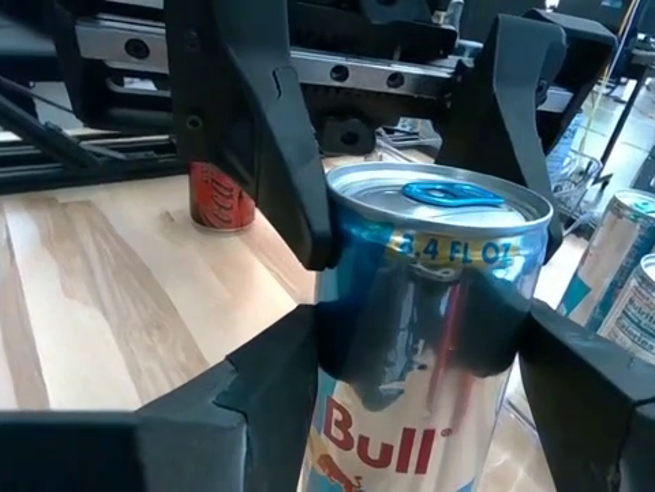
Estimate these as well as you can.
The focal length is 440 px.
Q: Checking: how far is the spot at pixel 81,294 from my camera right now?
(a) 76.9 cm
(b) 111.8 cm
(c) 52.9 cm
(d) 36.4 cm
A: (d) 36.4 cm
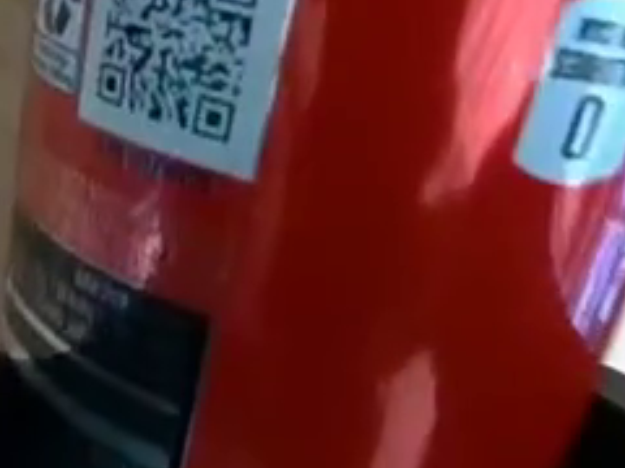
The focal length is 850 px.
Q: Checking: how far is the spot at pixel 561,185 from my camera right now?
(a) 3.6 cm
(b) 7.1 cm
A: (b) 7.1 cm
